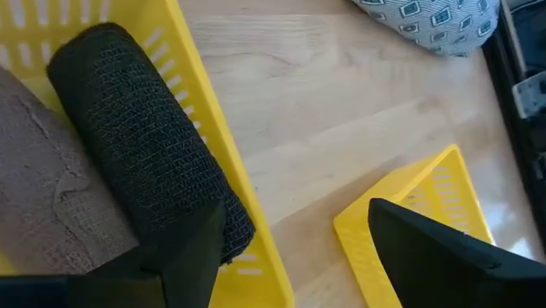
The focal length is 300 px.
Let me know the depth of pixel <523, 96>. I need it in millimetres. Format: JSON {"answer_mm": 439}
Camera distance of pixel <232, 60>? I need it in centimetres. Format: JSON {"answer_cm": 19.5}
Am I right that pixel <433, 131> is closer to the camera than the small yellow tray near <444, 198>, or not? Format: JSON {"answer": false}
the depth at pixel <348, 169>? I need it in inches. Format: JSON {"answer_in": 9.6}
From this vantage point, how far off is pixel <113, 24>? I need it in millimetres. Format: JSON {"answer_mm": 112}
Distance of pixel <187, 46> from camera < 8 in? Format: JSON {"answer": true}
